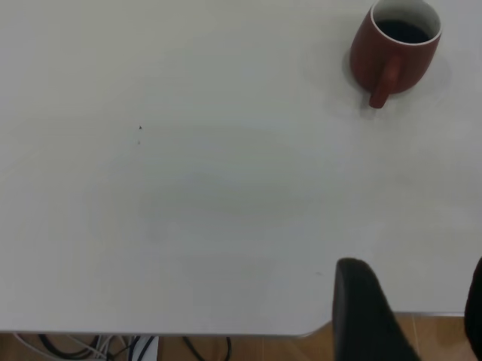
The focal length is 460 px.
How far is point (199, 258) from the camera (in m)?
0.481
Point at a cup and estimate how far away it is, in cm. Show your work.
Position in the image: (396, 48)
Edges: (356, 33), (427, 68)
Span in the image = √((427 - 356)² + (68 - 33)²) = 79 px
Physical span ≈ 9.2 cm
Distance from the camera = focal length × physical span / span in the image = 460 × 9.2 / 79 = 53.6 cm
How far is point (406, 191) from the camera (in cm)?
51.8
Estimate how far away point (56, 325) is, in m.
0.450
